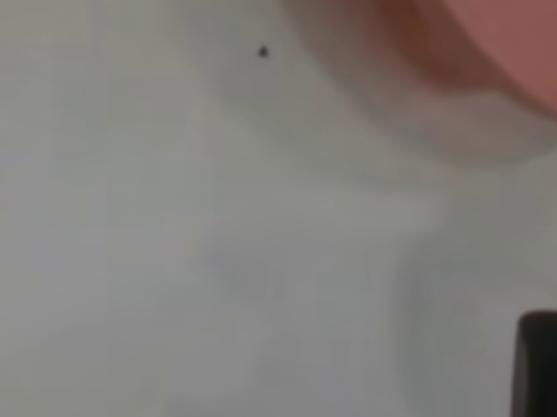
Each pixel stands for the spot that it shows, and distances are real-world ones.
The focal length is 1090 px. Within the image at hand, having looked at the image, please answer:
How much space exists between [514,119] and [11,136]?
23.0 centimetres

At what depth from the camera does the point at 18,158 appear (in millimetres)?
365

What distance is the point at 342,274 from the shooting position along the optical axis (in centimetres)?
42.0

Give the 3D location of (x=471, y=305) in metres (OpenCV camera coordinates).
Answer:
(0.079, 0.040, 0.449)

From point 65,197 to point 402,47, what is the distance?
16.8cm

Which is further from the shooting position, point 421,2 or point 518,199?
point 518,199

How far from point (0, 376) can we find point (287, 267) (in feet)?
0.363

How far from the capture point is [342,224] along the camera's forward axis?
1.397ft

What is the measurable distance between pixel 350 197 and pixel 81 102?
4.42 inches

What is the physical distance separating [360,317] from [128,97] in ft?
0.396

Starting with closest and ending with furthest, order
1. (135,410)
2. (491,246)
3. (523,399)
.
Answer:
(523,399), (135,410), (491,246)

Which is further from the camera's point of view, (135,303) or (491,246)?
(491,246)

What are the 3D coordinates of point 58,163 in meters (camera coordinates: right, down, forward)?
(-0.073, -0.015, 0.372)

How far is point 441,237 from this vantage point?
1.475 ft

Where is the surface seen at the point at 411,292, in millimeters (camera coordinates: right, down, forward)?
(53, 33, 435)

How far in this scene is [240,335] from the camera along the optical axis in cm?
39.1

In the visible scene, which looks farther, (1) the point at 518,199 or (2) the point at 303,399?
(1) the point at 518,199

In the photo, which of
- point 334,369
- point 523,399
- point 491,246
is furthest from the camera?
point 491,246

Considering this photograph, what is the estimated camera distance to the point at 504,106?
488mm

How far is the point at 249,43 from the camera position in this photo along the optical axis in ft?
1.388

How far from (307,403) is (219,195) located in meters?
0.081

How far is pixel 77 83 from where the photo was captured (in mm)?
383

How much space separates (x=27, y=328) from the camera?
1.162ft
